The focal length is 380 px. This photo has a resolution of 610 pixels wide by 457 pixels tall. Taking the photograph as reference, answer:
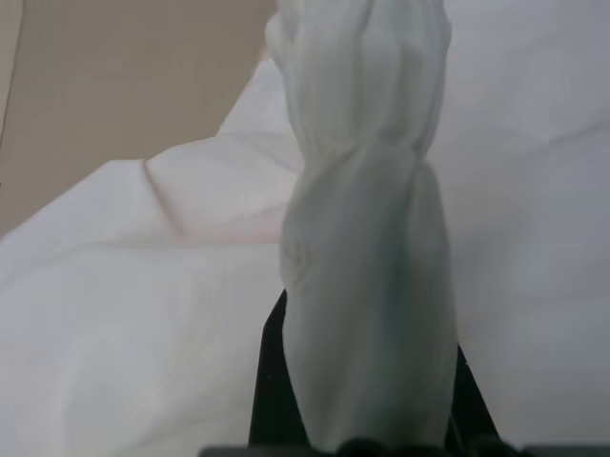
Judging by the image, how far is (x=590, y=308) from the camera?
4.25 inches

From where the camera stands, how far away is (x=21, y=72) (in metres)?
0.258

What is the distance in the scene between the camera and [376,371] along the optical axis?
2.83 inches

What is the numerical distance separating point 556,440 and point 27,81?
0.334 metres

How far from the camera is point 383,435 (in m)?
0.066

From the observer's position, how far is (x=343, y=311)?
0.078m

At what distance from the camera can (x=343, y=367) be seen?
0.241 feet

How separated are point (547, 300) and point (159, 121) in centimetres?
17.8

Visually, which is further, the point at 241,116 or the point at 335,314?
the point at 241,116

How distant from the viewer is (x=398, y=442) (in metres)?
0.065

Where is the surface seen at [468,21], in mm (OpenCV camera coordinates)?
(70, -88, 155)

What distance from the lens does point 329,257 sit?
0.286 feet

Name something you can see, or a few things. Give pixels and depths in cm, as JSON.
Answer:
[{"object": "bunched white cloth", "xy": [367, 277], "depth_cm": 8.1}]

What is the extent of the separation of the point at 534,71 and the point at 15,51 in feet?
1.077

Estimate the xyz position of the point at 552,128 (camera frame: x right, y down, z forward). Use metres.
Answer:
(0.090, -0.037, 0.132)

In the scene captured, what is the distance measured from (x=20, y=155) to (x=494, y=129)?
0.255 metres

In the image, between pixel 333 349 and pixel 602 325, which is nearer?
pixel 333 349

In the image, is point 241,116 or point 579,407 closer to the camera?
point 579,407
